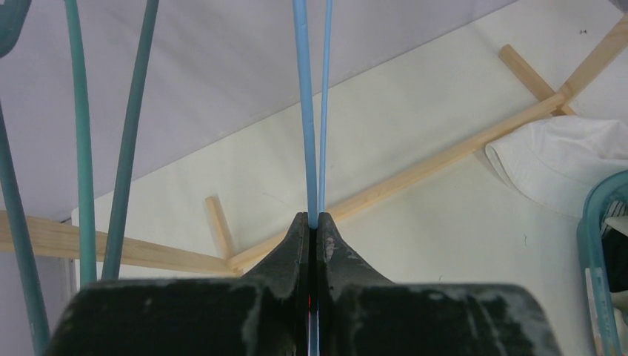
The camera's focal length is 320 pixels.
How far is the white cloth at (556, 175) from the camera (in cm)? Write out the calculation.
Actual span ≈ 14.0 cm
Edge pixels: (556, 116), (556, 211)
Apparent span = 211 − 116 = 95 px
Distance from the camera = focal length × actual span / apparent span = 320 × 14.0 / 95 = 47.2 cm
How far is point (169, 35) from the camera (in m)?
0.413
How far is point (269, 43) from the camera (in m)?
0.485
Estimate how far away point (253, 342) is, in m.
0.033
